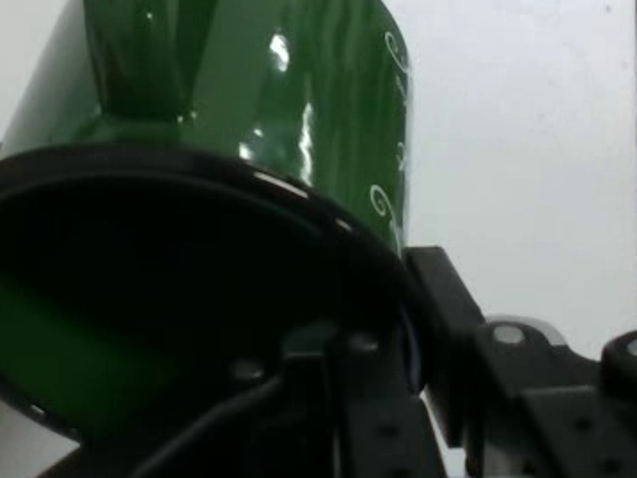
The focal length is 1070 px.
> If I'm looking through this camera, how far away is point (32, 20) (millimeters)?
around 375 millimetres
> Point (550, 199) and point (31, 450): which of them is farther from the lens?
point (550, 199)
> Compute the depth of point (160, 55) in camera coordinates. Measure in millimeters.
around 147 millimetres
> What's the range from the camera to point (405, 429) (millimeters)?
around 124 millimetres
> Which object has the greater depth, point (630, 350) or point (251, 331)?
point (251, 331)
